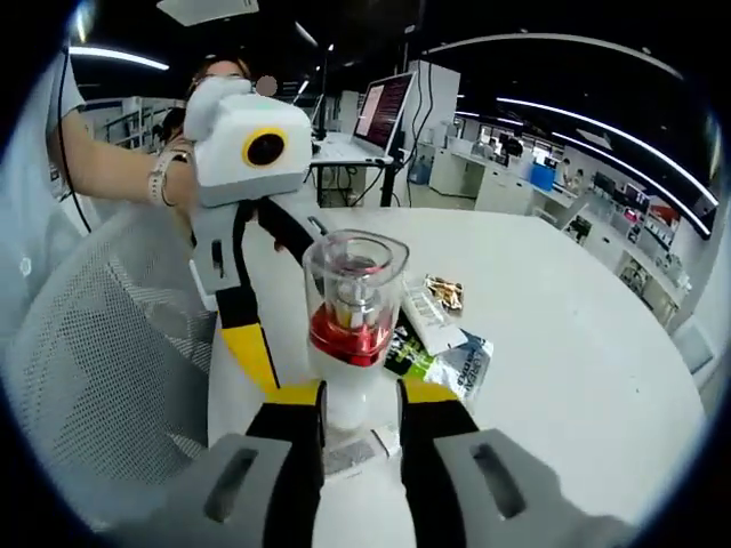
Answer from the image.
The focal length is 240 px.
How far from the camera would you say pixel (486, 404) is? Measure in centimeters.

I'd estimate 20.1 cm.

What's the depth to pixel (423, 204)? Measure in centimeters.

291.8 cm.

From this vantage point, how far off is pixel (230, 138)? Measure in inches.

It's 3.8 in away.

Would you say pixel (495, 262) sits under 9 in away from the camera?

No.

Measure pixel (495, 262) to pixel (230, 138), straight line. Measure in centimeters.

~49.8 cm

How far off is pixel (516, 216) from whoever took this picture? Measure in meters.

About 0.777 m from the camera.

